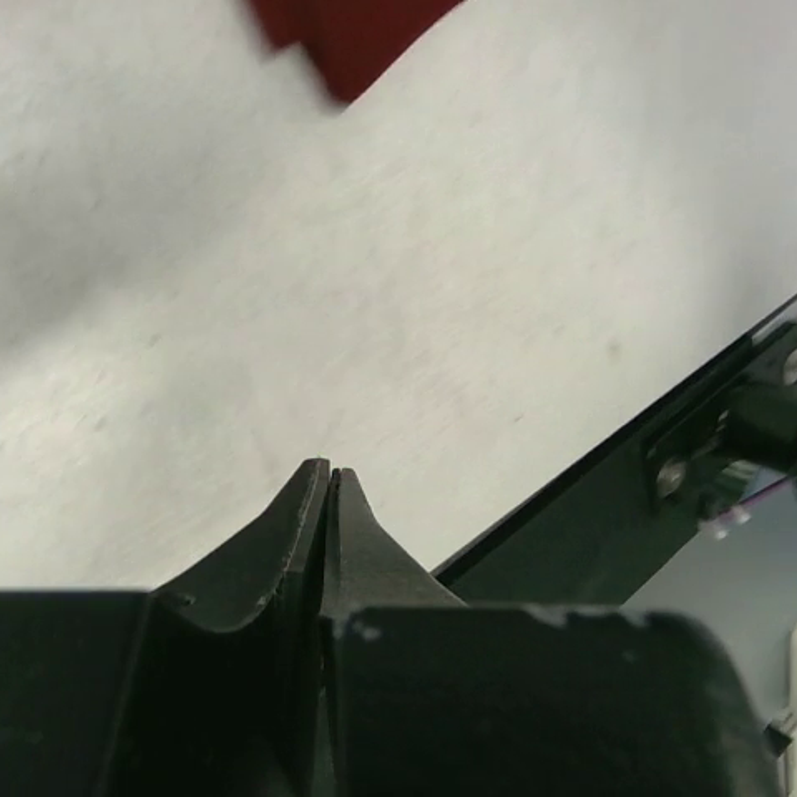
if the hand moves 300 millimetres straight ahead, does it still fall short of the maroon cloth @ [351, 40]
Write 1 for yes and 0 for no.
0

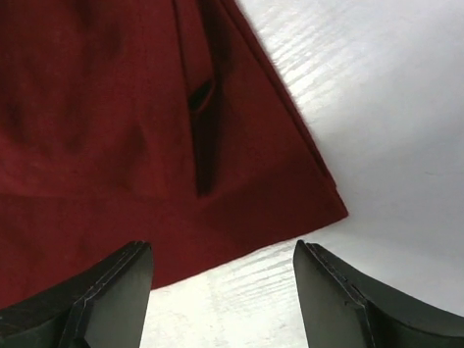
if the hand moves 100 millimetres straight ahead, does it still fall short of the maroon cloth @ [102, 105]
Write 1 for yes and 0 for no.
0

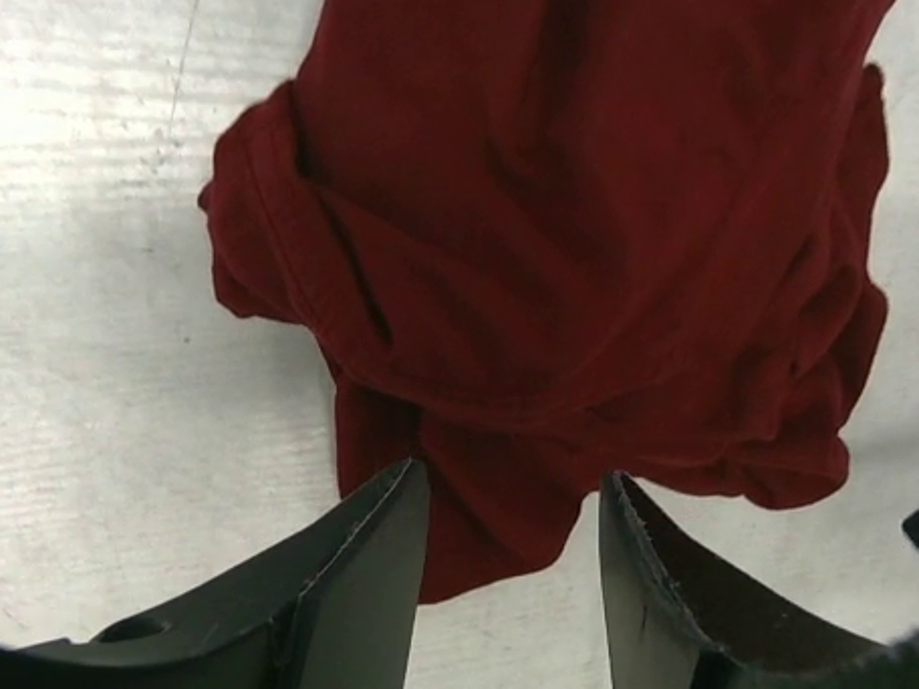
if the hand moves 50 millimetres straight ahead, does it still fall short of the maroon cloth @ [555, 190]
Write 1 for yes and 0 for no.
1

